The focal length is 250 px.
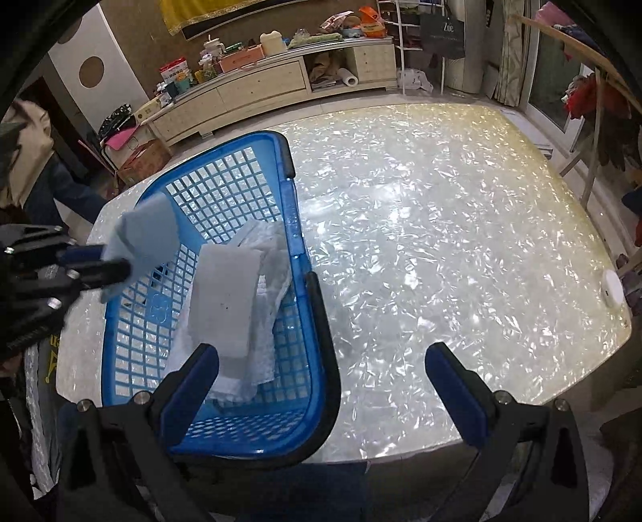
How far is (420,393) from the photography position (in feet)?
0.661

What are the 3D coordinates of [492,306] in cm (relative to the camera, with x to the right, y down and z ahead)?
(18.9, 3.7, 22.5)

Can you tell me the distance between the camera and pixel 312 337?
108 mm

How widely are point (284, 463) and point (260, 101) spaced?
1.760 m

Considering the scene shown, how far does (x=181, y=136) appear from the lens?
4.482 feet

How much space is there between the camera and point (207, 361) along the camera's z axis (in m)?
0.092

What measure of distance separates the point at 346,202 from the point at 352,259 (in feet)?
0.302

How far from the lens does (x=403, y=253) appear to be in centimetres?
27.4

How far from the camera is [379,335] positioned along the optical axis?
0.775 feet

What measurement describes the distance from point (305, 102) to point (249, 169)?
5.084ft

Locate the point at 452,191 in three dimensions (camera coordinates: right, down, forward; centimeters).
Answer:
(18.6, -11.7, 30.4)

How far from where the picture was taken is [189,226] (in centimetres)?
26.3

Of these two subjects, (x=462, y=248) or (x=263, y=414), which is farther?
(x=462, y=248)

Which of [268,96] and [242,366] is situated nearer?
[242,366]

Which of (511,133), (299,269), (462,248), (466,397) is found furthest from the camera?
(511,133)

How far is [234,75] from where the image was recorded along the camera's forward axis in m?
1.074

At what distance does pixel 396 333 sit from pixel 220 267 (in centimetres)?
17.7
